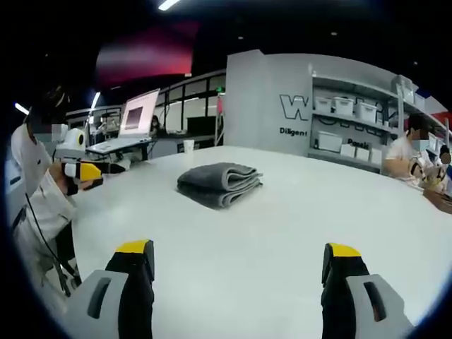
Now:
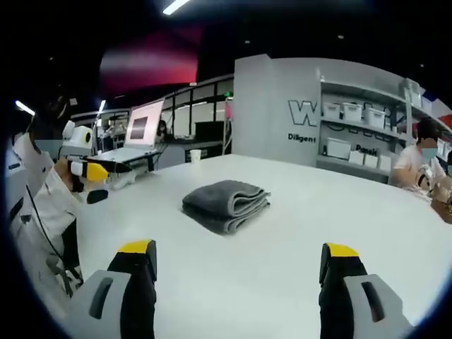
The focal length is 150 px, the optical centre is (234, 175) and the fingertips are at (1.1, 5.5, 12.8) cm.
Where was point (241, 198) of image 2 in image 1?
[235, 174]
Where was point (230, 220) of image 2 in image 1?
[224, 194]
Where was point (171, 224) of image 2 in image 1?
[166, 202]
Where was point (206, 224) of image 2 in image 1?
[201, 199]
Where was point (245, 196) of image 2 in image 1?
[238, 173]
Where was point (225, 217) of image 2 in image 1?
[219, 191]
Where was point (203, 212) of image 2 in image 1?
[198, 188]
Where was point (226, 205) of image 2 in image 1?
[220, 180]
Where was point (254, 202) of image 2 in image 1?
[247, 180]
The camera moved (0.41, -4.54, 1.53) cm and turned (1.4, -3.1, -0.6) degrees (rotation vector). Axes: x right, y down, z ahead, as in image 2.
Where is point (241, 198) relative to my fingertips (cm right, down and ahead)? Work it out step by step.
Same point in image 1: (235, 174)
Lens distortion: small
With the camera's turn undone = (235, 174) rotated by (-1.4, 3.1, 0.6) degrees = (243, 178)
Shift in y = 178 − 198 = -20 px
Pixels from centre = 178 − 175 = 3 px
Depth = (focal length × move down − pixels from centre × move ahead) / shift = (150 × (-4.54) − 3 × 1.53) / (-20) = (-681 − 4.59) / (-20) = -685.59 / (-20) = 34.3 cm
Right of the camera = (x − centre x) × depth / focal length = (241 − 234) × 34.3 / 150 = 1.6 cm
Down from the camera = (y − centre y) × depth / focal length = (198 − 175) × 34.3 / 150 = 5.3 cm
Offset = (right, down, depth) − fingertips = (1.6, 5.3, 34.3) − (1.1, 5.5, 12.8) = (0.5, -0.2, 21.5) cm
Between the fingers? no
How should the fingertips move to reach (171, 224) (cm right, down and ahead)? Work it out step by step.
Same point in image 1: (166, 202)
Lens distortion: too large to triangulate
Depth by eye ≈ 32.6 cm
Right of the camera ≈ -15.4 cm
Down from the camera ≈ 11.7 cm
Offset = (right, down, depth) − fingertips = (-15.4, 11.7, 32.6) − (1.1, 5.5, 12.8) = (-16.5, 6.2, 19.8) cm
Between the fingers? no
